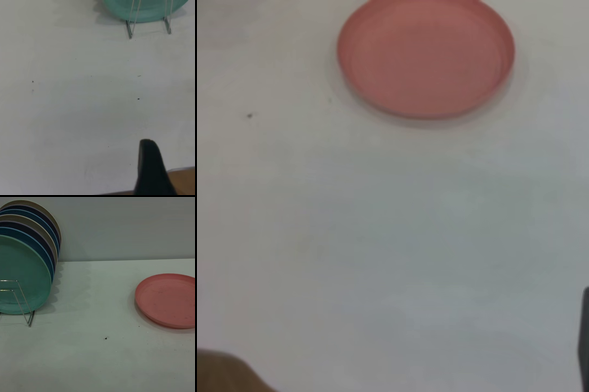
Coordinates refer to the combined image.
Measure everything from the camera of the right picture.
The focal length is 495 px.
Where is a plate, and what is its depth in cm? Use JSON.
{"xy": [425, 58], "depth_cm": 58.2}
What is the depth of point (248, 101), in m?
0.549
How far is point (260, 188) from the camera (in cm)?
49.5
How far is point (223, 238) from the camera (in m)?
0.468
